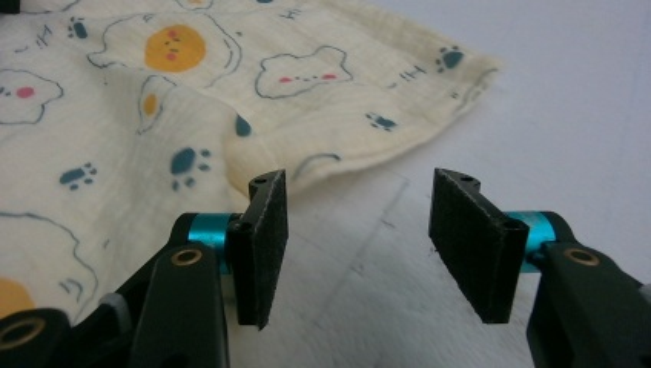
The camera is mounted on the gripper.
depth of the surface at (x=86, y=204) about 14.3 cm
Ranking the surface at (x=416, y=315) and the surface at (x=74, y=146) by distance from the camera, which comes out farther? the surface at (x=74, y=146)
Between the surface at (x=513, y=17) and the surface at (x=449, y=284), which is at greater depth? the surface at (x=513, y=17)
